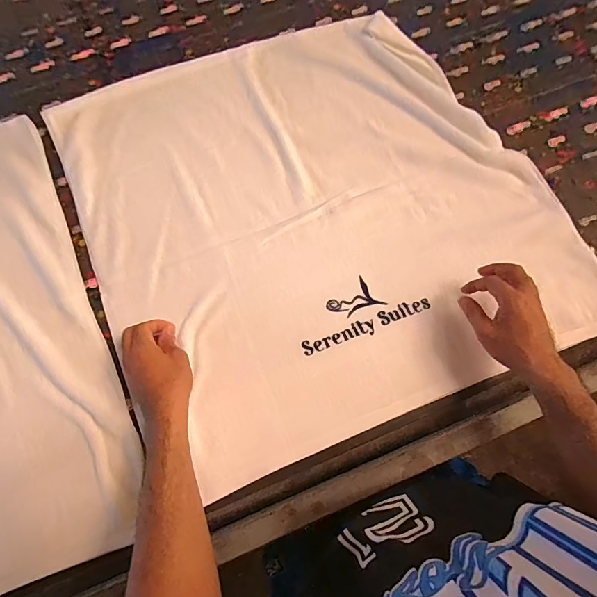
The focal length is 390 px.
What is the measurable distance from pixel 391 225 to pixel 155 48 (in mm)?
596

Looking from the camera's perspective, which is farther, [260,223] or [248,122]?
[248,122]

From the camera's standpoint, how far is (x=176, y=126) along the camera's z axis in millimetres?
728

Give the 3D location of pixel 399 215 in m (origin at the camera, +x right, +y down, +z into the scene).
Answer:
(0.165, -0.129, 0.640)

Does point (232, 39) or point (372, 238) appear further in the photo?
point (232, 39)

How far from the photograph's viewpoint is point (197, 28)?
845 mm

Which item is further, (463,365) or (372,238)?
(372,238)

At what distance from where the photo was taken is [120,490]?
1.582ft

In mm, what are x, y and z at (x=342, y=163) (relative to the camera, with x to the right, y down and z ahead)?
(77, -220, 681)

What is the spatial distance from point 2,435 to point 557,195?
2.992 feet

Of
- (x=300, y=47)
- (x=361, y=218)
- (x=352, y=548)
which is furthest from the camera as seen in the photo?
(x=300, y=47)

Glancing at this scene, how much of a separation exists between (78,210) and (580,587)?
771mm

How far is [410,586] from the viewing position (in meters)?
0.282

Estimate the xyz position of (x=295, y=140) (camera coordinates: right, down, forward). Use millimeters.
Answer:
(-3, -266, 709)

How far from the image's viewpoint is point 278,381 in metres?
0.543

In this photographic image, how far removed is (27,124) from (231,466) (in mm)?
687

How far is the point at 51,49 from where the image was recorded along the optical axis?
32.92 inches

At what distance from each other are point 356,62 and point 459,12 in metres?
0.272

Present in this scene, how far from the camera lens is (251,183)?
26.66 inches

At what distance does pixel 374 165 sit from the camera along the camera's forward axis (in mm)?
676

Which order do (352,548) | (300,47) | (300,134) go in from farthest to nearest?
(300,47), (300,134), (352,548)

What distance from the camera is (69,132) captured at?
28.49 inches

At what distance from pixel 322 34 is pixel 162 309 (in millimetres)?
608
